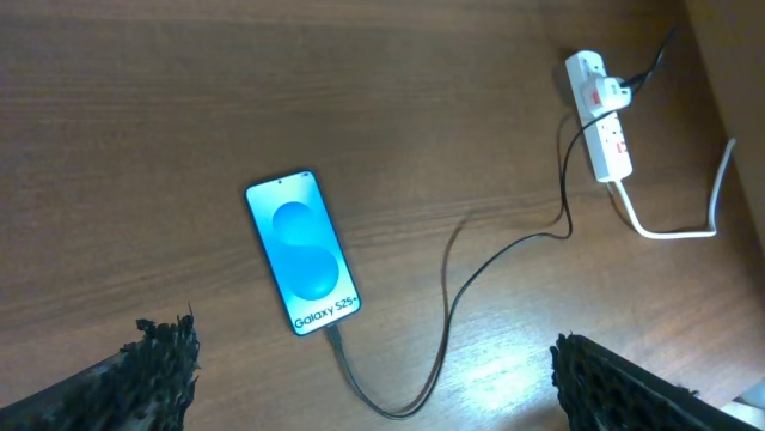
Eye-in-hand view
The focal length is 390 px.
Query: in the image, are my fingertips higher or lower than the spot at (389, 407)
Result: higher
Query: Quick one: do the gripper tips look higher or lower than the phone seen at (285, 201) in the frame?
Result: lower
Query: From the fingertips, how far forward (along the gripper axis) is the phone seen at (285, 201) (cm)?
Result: around 29.3 cm
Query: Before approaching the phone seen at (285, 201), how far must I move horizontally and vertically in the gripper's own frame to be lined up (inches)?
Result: left 3.9 in, down 3.5 in
